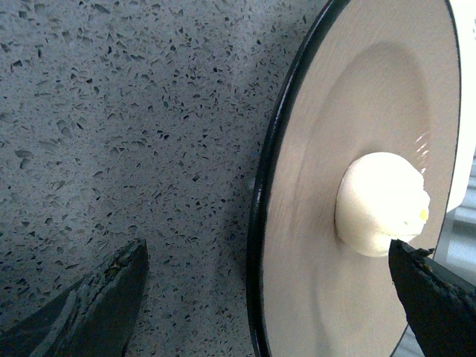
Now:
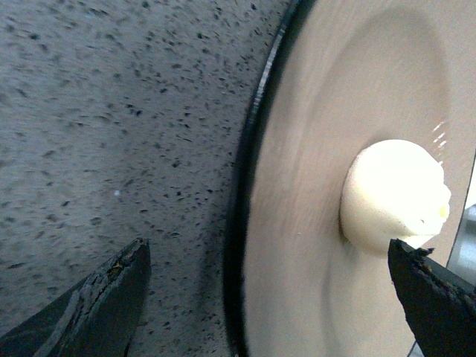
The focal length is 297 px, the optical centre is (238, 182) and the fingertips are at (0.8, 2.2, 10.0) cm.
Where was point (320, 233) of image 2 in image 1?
[317, 235]
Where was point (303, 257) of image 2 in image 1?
[304, 256]
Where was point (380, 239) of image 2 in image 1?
[370, 240]
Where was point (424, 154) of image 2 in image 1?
[406, 165]
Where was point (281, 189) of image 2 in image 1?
[288, 198]
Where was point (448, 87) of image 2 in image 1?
[428, 103]
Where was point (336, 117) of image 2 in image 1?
[332, 133]
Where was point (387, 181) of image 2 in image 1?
[375, 189]
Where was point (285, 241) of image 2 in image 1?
[290, 244]
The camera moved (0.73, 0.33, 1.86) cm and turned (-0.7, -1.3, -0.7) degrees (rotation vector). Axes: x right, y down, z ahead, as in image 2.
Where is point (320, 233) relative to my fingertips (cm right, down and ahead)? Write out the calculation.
In image 1: (317, 235)
Lens distortion: small
With the camera's turn undone = (317, 235) rotated by (0.7, 1.3, 0.7) degrees = (323, 233)
Parallax in x = 323 - 320 = 3 px, too small to triangulate
Estimated depth ~ 13.4 cm
Right of the camera = (x - centre x) * depth / focal length = (320 - 238) * 13.4 / 297 = 3.7 cm
Down from the camera = (y - centre y) * depth / focal length = (233 - 182) * 13.4 / 297 = 2.3 cm
Offset = (right, down, depth) - fingertips = (3.7, 2.3, 13.4) - (0.8, 2.2, 10.0) = (2.9, 0.1, 3.4) cm
Would closing now pinch that exact spot? no
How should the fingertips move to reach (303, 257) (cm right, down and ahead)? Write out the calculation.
In image 1: (304, 256)
Lens distortion: small
With the camera's turn undone = (304, 256) rotated by (0.7, 1.3, 0.7) degrees = (310, 253)
Parallax in x = 310 - 303 = 7 px, too small to triangulate
Estimated depth ~ 12.7 cm
Right of the camera = (x - centre x) * depth / focal length = (303 - 238) * 12.7 / 297 = 2.8 cm
Down from the camera = (y - centre y) * depth / focal length = (257 - 182) * 12.7 / 297 = 3.2 cm
Offset = (right, down, depth) - fingertips = (2.8, 3.2, 12.7) - (0.8, 2.2, 10.0) = (2.0, 1.0, 2.7) cm
Would closing now pinch that exact spot? no
